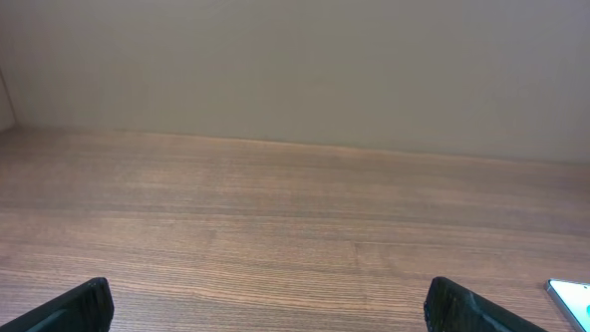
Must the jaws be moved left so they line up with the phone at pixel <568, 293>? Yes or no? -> No.
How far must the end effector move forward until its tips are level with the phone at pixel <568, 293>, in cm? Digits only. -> 17.3
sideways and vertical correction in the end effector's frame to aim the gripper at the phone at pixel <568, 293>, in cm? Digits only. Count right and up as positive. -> (30.4, -17.6)
